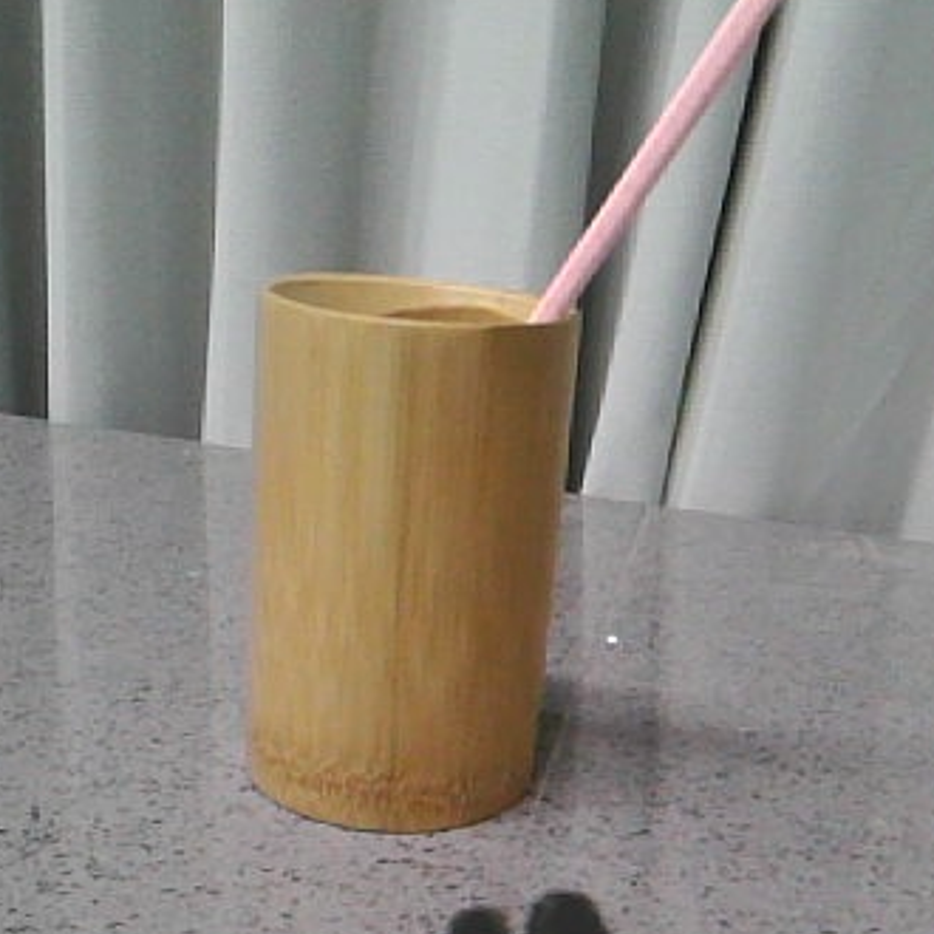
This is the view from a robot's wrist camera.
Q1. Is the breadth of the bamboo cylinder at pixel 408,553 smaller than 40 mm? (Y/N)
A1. N

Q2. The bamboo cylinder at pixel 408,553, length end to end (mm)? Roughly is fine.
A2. Approx. 148 mm

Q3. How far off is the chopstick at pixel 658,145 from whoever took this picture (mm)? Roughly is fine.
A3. Approx. 318 mm

